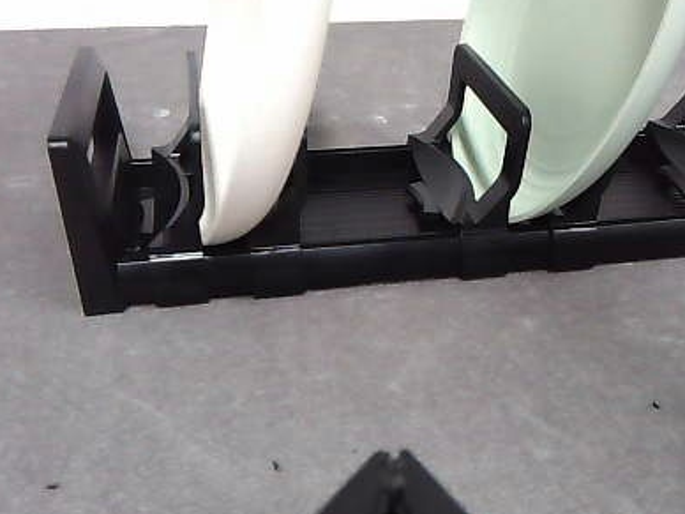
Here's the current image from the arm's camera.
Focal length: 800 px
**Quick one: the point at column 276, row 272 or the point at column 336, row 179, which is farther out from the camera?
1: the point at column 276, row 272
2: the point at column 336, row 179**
2

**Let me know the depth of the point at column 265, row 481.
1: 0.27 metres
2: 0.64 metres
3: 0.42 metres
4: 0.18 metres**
1

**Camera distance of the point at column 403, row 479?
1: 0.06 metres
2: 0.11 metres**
2

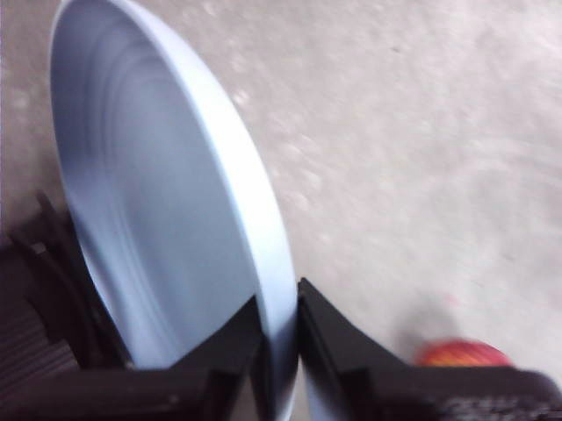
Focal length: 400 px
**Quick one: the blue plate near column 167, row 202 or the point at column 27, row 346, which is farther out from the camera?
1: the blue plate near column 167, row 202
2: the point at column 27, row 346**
2

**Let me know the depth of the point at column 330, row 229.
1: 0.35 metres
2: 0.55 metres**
1

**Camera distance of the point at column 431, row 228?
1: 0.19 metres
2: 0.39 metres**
2

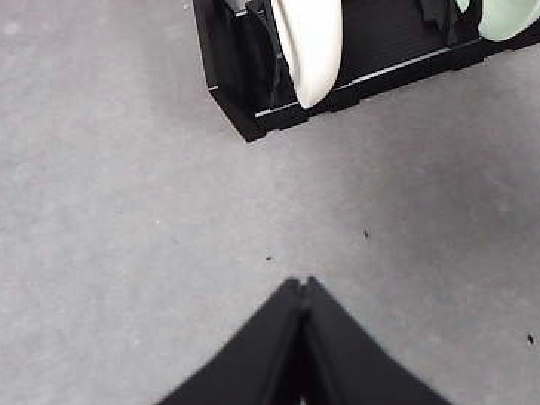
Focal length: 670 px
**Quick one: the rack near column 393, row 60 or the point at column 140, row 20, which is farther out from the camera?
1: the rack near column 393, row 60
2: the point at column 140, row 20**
2

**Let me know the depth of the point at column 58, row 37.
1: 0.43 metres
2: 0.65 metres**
2

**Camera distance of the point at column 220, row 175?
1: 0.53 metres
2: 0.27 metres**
1

